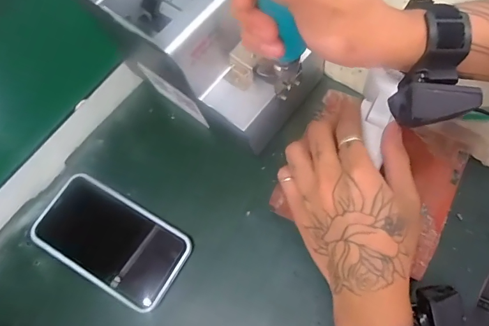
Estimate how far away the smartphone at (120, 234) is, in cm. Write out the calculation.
Opposite edges: (49, 203), (172, 283)
Actual span across the view: about 13.8 cm
Span in pixels = sqrt((172 - 49)^2 + (283 - 203)^2) = 147 px
Focal length: about 390 px
Distance = focal length * actual span / span in pixels = 390 * 13.8 / 147 = 36.6 cm
